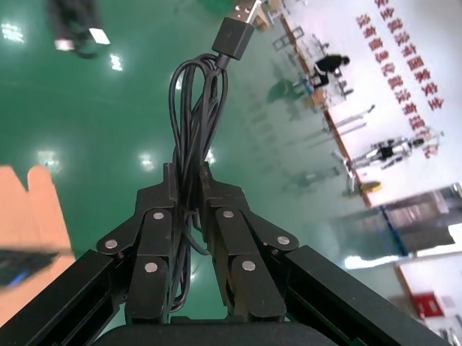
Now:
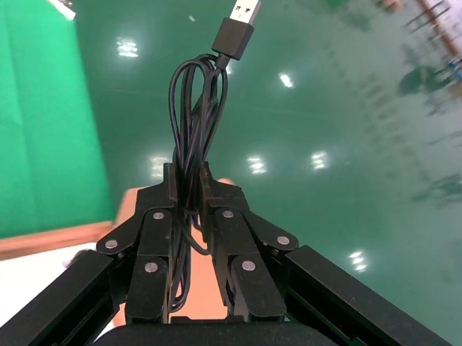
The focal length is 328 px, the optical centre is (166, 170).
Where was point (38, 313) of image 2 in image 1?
on the gripper
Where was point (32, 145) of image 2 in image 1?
out of view
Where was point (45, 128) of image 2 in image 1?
out of view
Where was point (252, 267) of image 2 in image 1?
on the gripper
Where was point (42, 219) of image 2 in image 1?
out of view
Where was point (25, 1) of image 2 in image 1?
out of view
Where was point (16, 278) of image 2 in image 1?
out of view
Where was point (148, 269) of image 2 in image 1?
on the gripper
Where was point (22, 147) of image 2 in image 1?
out of view
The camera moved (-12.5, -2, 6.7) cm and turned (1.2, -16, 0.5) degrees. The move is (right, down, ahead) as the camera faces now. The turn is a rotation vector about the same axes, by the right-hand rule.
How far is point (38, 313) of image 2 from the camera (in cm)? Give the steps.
Match in image 1: it moves with the camera, so can't triangulate
Depth by eye: about 7.6 cm
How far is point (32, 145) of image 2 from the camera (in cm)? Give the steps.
Match in image 1: out of view, so can't triangulate
Depth by eye: about 47.1 cm
